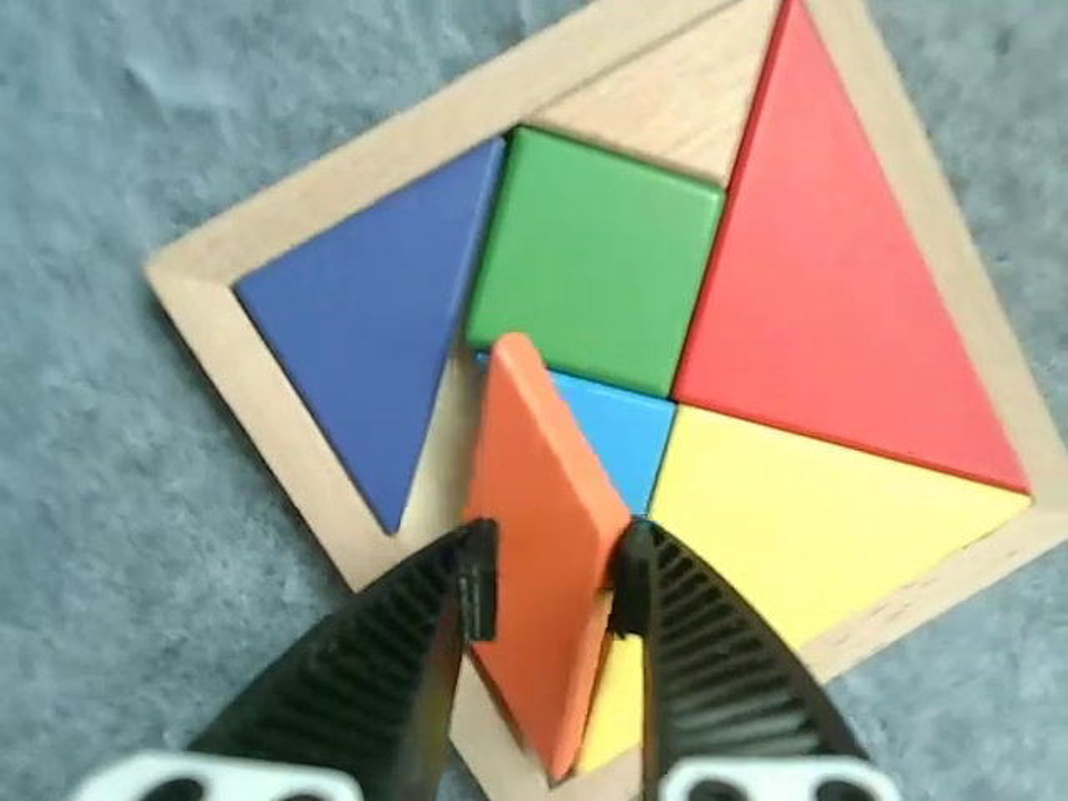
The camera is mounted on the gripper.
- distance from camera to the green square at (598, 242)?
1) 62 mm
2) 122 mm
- 2
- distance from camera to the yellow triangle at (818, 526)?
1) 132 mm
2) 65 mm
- 1
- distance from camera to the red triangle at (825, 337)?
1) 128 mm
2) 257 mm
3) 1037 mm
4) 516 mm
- 1
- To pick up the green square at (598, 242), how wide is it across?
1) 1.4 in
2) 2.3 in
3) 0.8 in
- 1
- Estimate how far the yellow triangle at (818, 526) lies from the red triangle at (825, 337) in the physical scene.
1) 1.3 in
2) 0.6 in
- 1
